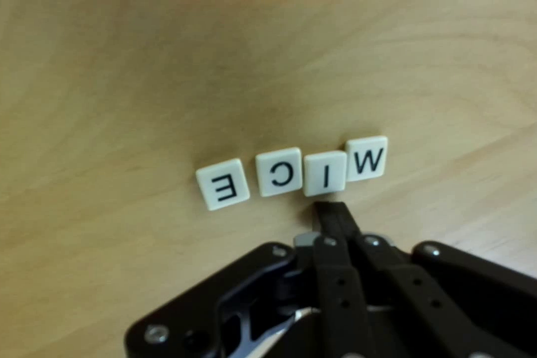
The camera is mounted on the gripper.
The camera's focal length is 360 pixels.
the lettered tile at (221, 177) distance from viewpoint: 0.144m
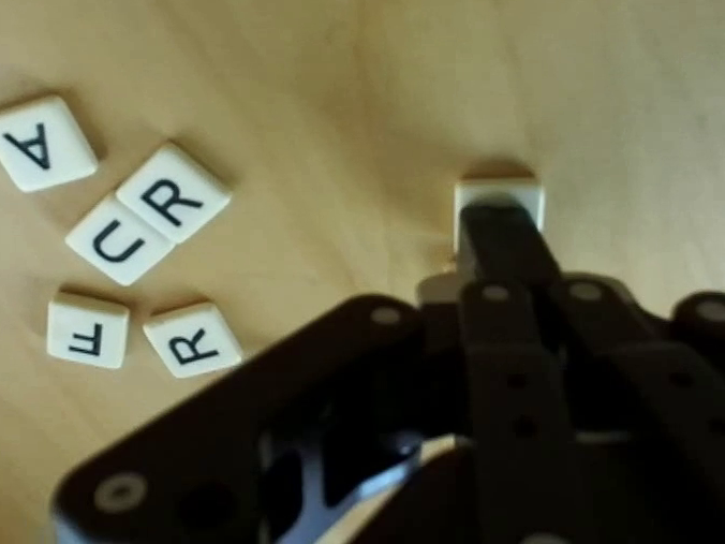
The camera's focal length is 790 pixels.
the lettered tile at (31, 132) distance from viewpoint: 0.164m
